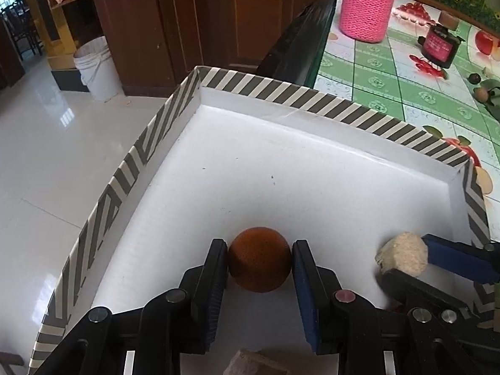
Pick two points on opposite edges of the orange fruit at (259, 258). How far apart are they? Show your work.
Actual span: about 3.1 cm
Opposite edges: (259, 226), (259, 293)
Apparent span = 293 - 226 = 67 px
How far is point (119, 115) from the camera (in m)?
1.357
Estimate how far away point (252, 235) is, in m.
0.114
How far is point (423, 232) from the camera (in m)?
0.155
